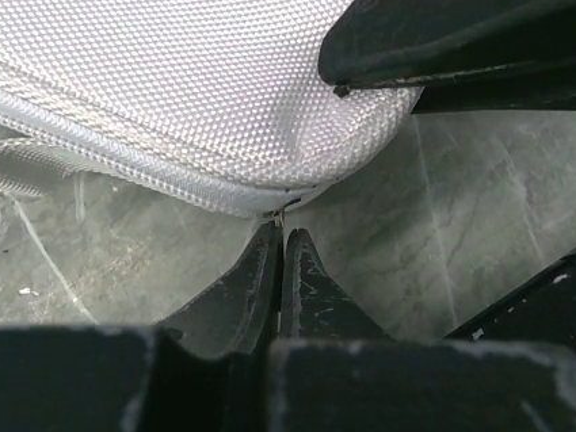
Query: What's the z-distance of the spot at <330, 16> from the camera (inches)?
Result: 5.1 in
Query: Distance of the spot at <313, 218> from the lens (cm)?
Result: 19.6 cm
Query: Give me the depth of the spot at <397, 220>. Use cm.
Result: 19.7 cm
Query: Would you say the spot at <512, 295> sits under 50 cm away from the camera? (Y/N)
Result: Y
